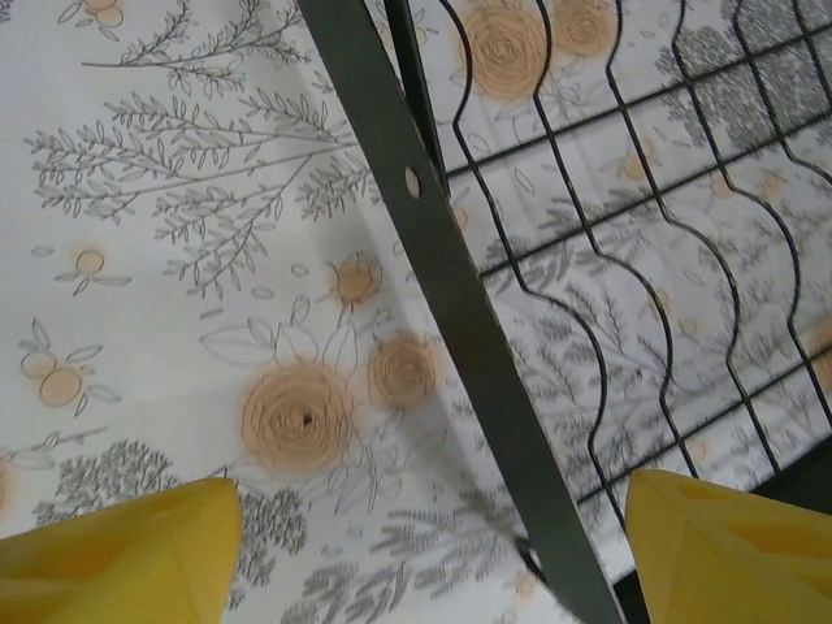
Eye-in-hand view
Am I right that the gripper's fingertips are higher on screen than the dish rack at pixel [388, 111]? no
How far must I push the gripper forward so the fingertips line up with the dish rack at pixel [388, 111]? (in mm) 79 mm
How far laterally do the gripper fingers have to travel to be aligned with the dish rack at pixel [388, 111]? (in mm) 11 mm to the left
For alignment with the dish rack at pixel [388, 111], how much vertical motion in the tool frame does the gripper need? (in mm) 61 mm up
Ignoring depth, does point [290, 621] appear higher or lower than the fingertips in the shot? lower
